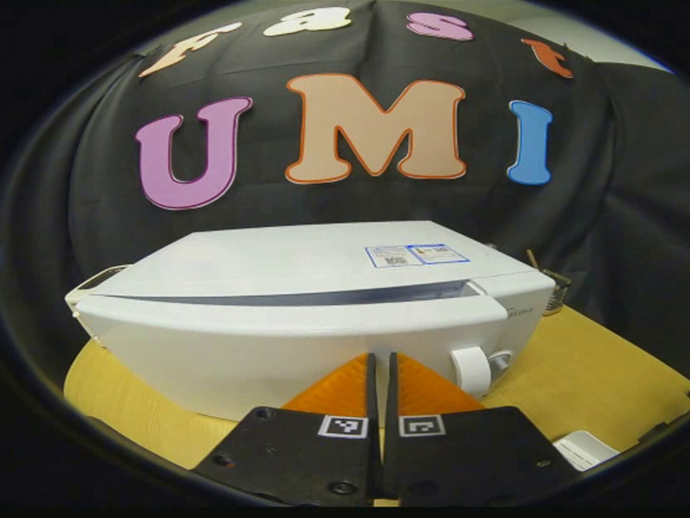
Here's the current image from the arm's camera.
Which lies at a shorter distance from the camera: the surface at (x=393, y=174) or the surface at (x=339, y=250)? Reply in plain English. From the camera's viewpoint, the closer of the surface at (x=393, y=174) and the surface at (x=339, y=250) is the surface at (x=339, y=250).
Check: the surface at (x=191, y=336) nearer than 28 cm to camera? True or false? true
Find the depth of the surface at (x=538, y=255). A rough figure will do. Reply in plain English. In this image, the depth of the surface at (x=538, y=255) is roughly 56 cm.
Roughly how far is the surface at (x=368, y=109) from the surface at (x=454, y=438) in the actual scene? A rough figure will do. Reply in plain English. A straight line from the surface at (x=368, y=109) to the surface at (x=454, y=438) would be 51 cm long.
Report the depth value at the surface at (x=368, y=109). A rough figure will do. Reply in plain English. The depth at the surface at (x=368, y=109) is 41 cm.
how far is the surface at (x=339, y=250) from the surface at (x=538, y=255) in real life
A rough figure will do. Reply in plain English. Measured point to point, the surface at (x=538, y=255) and the surface at (x=339, y=250) are 60 cm apart.
The surface at (x=452, y=365) or the surface at (x=454, y=438): which one is farther away from the camera? Reply in plain English. Measured from the camera, the farther of the surface at (x=452, y=365) and the surface at (x=454, y=438) is the surface at (x=452, y=365).
